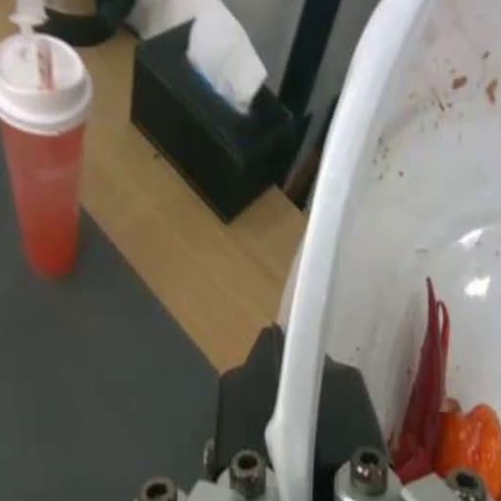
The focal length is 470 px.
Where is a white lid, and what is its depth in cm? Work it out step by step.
Position in the image: (30, 107)
Edge pixels: (38, 34), (38, 133)
Apparent size = 133 − 34 = 99 px
Physical size ≈ 8.4 cm
Depth = focal length × physical size / apparent size = 470 × 8.4 / 99 = 39.9 cm
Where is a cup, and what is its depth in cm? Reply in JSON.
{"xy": [37, 78], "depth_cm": 40.5}
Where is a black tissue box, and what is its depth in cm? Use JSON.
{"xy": [230, 153], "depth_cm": 60.1}
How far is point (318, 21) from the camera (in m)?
0.695
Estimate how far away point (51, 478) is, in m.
0.450
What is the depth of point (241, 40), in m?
0.610
